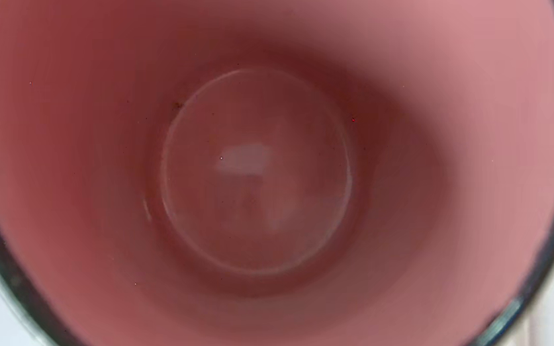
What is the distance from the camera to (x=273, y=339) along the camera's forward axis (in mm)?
78

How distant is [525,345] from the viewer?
0.28 m

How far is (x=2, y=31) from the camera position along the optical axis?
59 mm

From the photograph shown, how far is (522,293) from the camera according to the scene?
2.08 inches
